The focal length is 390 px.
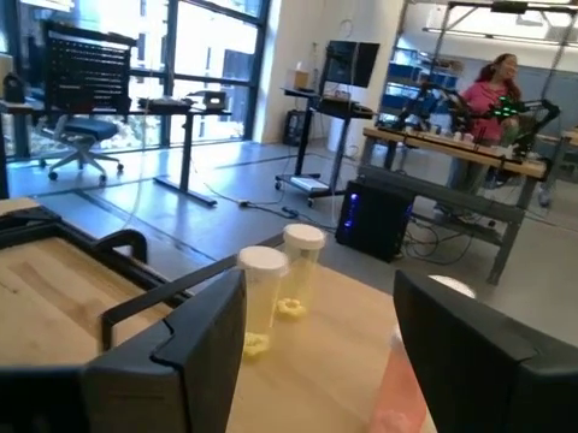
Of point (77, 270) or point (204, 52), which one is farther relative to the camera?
point (204, 52)

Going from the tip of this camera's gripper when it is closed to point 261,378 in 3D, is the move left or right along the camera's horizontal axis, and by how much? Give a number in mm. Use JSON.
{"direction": "left", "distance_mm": 26}

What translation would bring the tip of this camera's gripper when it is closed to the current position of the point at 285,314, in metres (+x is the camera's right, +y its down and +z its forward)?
(-0.013, 0.049, 0.159)

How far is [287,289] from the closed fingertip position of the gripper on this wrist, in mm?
166

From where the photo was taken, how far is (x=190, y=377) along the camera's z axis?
2.44 inches

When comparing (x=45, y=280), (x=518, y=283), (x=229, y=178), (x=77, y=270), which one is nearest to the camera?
(x=45, y=280)

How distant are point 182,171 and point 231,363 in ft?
11.19

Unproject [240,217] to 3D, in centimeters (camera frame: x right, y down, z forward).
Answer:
(-38.2, 0.4, 306.2)

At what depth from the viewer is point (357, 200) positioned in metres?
2.76

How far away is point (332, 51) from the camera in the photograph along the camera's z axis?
3202 millimetres

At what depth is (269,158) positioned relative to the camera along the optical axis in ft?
15.89

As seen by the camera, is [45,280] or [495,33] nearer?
[45,280]

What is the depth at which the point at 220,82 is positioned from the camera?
4.67 meters

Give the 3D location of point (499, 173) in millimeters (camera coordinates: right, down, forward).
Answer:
(1517, -309, 2803)

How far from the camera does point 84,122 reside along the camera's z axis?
128.98 inches

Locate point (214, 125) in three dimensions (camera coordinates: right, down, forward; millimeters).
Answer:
(-912, -1120, 4805)

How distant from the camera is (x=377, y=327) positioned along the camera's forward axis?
11.07 inches

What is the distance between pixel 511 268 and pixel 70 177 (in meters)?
3.59

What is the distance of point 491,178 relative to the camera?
3026mm

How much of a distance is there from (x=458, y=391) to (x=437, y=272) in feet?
9.23

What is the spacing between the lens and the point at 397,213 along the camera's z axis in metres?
2.65

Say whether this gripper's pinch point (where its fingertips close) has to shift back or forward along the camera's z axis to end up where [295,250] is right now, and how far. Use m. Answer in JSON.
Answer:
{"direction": "forward", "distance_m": 0.145}

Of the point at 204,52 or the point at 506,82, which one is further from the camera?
the point at 204,52

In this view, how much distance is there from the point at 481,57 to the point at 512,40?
0.34 meters

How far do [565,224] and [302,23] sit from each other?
12.976 ft

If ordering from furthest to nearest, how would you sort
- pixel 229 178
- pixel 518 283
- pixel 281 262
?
pixel 229 178 → pixel 518 283 → pixel 281 262
